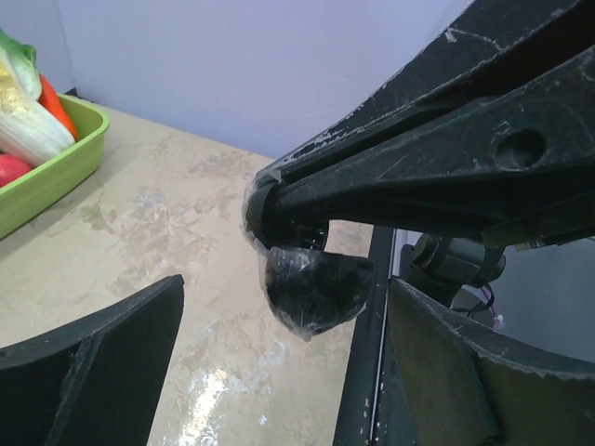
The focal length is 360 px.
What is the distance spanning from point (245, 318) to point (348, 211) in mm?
340

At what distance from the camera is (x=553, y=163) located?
70mm

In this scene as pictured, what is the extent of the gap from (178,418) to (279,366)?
11.2 centimetres

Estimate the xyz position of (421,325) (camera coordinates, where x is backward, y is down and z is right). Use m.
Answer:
(-0.103, 0.029, 0.034)

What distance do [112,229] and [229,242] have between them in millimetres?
159

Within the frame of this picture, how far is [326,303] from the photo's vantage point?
10.2 cm

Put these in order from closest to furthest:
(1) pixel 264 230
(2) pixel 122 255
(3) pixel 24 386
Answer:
(3) pixel 24 386 < (1) pixel 264 230 < (2) pixel 122 255

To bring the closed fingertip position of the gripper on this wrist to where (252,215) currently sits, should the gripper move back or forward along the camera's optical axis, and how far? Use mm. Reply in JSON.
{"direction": "back", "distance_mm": 38}

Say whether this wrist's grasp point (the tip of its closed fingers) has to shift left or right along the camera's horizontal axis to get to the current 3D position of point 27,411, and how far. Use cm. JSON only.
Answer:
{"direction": "left", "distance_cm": 4.0}

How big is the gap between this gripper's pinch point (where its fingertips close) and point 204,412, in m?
0.27

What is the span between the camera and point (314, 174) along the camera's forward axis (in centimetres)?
10.7

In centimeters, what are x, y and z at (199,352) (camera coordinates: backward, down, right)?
(-38.9, 13.7, -11.2)

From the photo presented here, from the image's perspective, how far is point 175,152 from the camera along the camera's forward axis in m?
0.66

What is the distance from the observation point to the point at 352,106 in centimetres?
64.6

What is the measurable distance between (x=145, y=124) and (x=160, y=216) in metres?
0.28

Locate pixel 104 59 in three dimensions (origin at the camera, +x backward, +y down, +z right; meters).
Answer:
(-0.729, -0.340, -0.405)

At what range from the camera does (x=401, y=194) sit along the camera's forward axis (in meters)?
0.11

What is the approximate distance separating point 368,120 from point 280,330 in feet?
1.21

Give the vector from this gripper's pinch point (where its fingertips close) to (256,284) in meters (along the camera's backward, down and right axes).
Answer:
(-0.325, 0.052, -0.054)

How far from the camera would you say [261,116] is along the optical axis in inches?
27.88

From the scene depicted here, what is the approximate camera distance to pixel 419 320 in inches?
4.14

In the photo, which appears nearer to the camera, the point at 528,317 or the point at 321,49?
the point at 528,317

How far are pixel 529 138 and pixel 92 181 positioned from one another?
2.015ft

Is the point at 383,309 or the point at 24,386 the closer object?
the point at 24,386

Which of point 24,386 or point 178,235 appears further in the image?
point 178,235

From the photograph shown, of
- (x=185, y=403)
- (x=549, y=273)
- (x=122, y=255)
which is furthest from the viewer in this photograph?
(x=549, y=273)

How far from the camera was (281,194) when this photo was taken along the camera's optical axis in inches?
4.47
